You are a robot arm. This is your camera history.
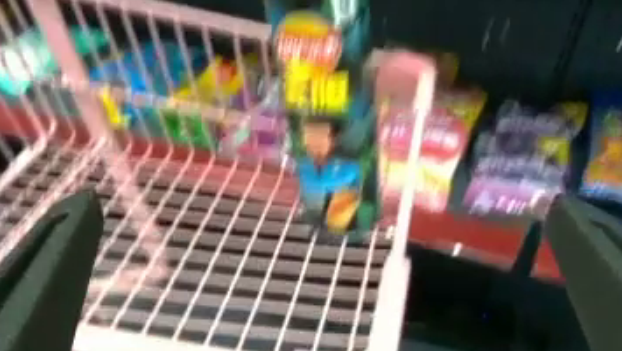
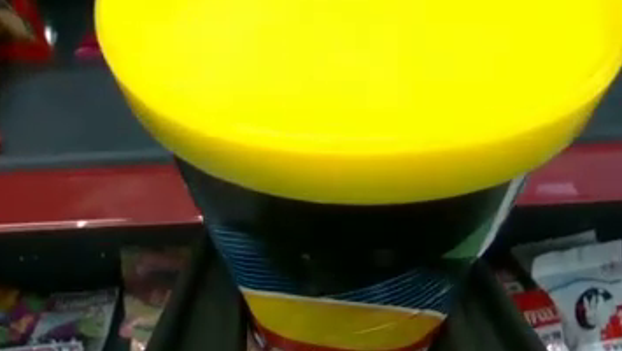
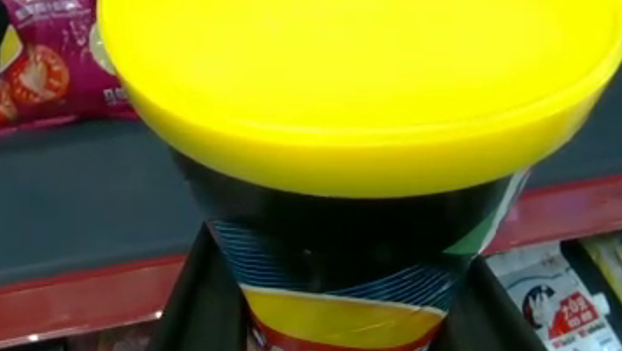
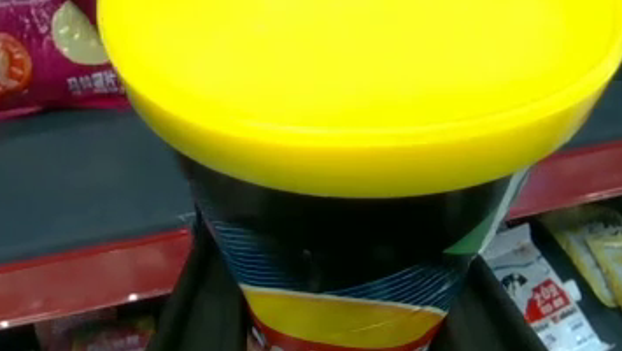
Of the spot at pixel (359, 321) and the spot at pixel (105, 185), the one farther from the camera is the spot at pixel (105, 185).
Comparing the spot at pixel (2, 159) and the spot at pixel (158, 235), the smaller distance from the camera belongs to the spot at pixel (158, 235).
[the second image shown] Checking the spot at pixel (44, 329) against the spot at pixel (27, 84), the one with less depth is the spot at pixel (27, 84).
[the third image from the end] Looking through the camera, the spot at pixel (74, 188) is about 37 cm away.
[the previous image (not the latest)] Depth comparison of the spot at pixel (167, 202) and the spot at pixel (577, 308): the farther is the spot at pixel (577, 308).
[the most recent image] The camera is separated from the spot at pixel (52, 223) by 36 cm.
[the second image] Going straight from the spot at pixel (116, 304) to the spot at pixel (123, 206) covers 47 cm.
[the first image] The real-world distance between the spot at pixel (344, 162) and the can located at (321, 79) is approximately 6 cm.
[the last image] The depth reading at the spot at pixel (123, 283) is 35 cm.
